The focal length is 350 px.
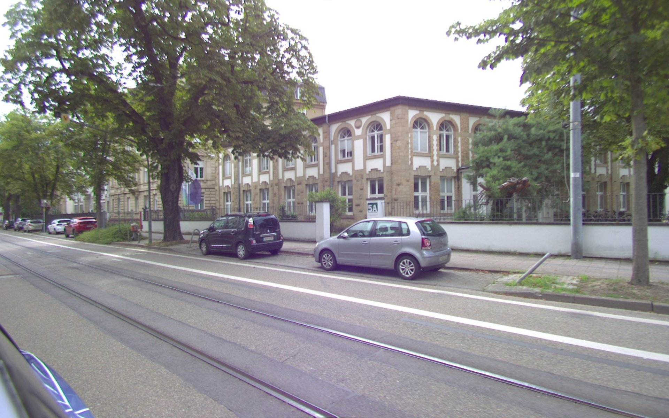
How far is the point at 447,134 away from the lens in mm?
22369

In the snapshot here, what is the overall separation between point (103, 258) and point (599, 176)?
108ft

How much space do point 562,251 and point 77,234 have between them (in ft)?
104

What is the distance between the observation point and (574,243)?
32.6ft

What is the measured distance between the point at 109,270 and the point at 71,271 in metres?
0.99

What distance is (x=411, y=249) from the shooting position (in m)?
8.01

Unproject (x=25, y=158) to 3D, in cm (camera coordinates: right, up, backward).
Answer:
(-2993, 472, -3422)

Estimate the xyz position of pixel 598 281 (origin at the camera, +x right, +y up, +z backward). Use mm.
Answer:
(5097, -1356, -6580)

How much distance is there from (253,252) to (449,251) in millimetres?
6778

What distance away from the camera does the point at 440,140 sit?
2228 cm

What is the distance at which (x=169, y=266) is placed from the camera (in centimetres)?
1038

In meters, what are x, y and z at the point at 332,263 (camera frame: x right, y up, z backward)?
(0.09, -1.49, -9.60)

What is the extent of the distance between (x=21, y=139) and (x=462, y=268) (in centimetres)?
4305

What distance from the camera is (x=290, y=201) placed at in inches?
1067

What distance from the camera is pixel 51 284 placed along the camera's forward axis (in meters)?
7.89

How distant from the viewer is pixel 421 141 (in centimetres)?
2150

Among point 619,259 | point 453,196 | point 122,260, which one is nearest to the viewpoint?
point 619,259

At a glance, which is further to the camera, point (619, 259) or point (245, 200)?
point (245, 200)

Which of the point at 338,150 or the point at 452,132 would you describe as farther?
the point at 338,150

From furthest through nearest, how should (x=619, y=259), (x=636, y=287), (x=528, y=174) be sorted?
(x=528, y=174) > (x=619, y=259) > (x=636, y=287)

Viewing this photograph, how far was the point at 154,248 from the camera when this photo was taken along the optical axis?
1705 cm

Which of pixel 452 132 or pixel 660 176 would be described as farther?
pixel 452 132

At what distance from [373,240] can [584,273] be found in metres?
4.76
